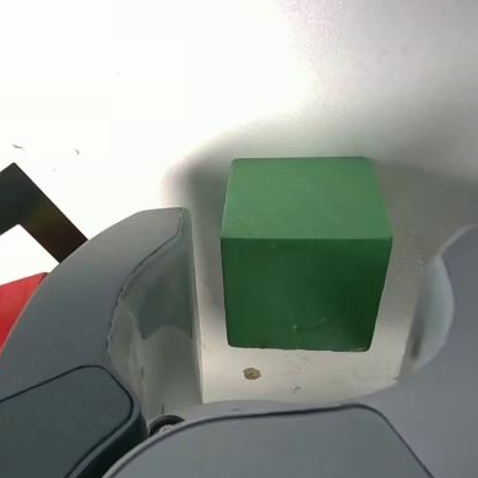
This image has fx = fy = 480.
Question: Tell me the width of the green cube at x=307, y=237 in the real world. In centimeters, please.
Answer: 3.9cm

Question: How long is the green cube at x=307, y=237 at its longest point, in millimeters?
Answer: 54mm

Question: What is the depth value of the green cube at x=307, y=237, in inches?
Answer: 4.4in

